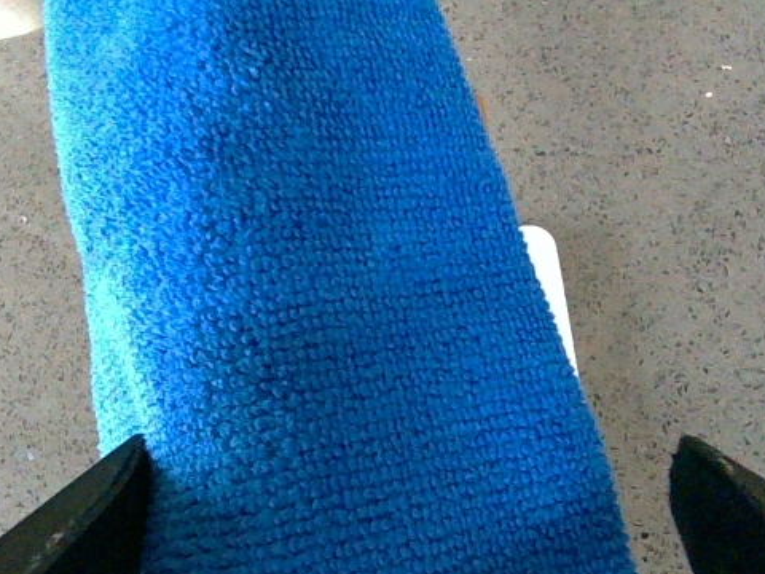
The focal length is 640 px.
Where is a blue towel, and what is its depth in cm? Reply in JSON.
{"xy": [384, 520], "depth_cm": 8.6}
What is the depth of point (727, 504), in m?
0.086
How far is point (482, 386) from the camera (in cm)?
9.7
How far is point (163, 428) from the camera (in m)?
0.090
